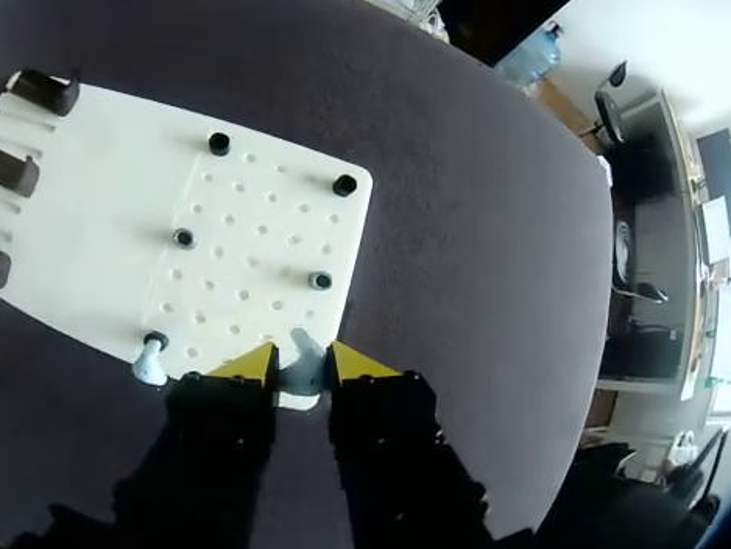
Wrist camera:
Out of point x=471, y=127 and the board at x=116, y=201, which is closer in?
The board at x=116, y=201

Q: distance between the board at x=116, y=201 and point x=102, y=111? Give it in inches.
2.6 inches

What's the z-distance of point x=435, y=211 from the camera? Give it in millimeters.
241 millimeters

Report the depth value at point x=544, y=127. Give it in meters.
0.322 meters

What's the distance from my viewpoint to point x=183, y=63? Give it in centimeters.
16.9 centimeters

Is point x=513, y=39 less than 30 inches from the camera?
No

